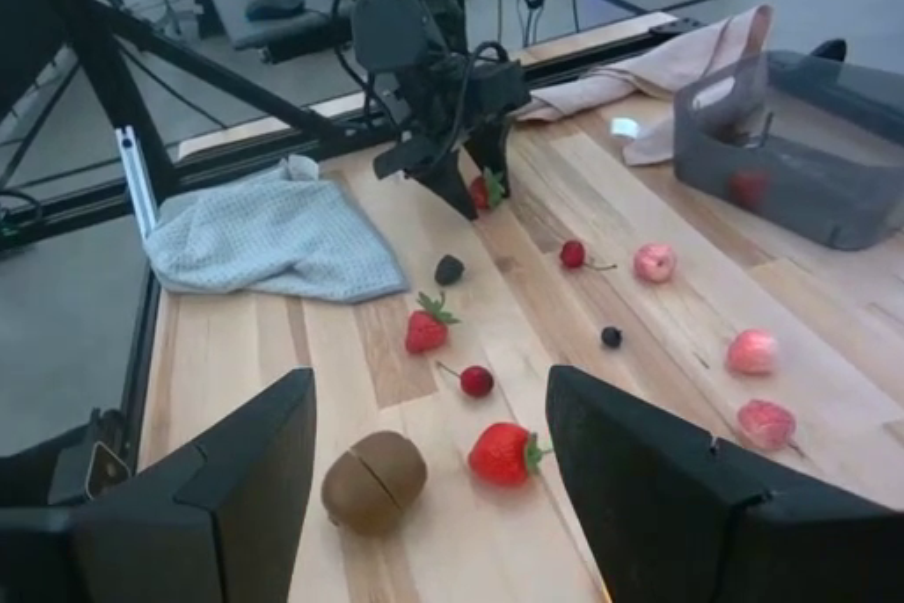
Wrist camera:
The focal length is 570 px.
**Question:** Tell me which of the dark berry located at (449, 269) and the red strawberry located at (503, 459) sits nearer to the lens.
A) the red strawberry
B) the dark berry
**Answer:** A)

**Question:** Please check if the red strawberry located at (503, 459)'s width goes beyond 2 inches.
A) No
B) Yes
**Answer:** A)

